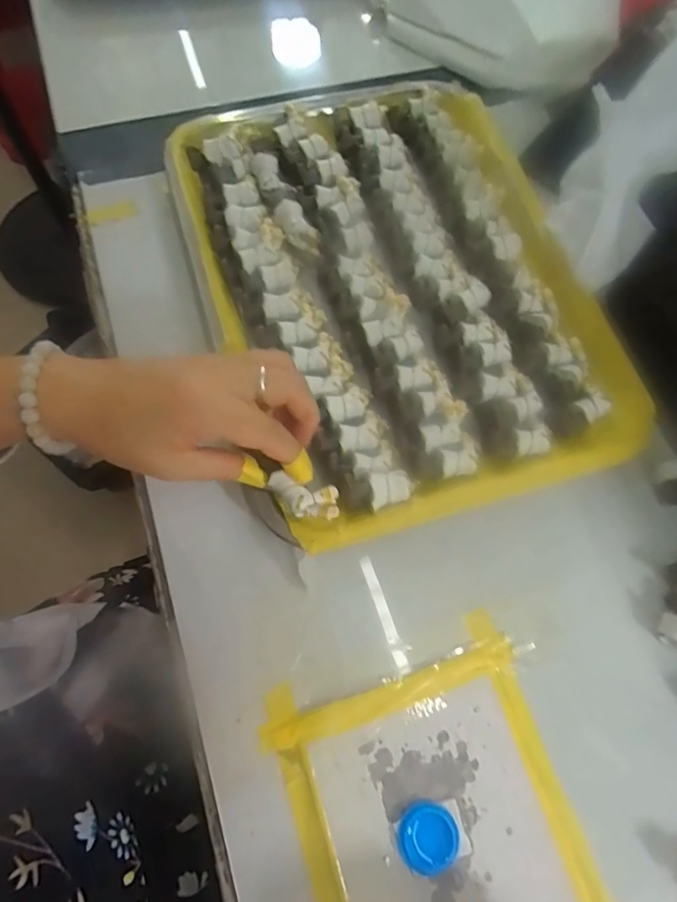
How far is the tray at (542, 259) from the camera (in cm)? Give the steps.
Opposite edges: (269, 105), (400, 533)
Real size ≈ 30.8 cm
Size in pixels = √((400 - 269)² + (533 - 105)²) = 448 px
Focal length ≈ 500 px
Depth = focal length × real size / size in pixels = 500 × 30.8 / 448 = 34.4 cm
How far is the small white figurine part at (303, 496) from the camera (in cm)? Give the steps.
Opposite edges: (267, 487), (338, 510)
Real size ≈ 4.1 cm
Size in pixels = √((338 - 267)² + (510 - 487)²) = 75 px
Depth = focal length × real size / size in pixels = 500 × 4.1 / 75 = 27.3 cm
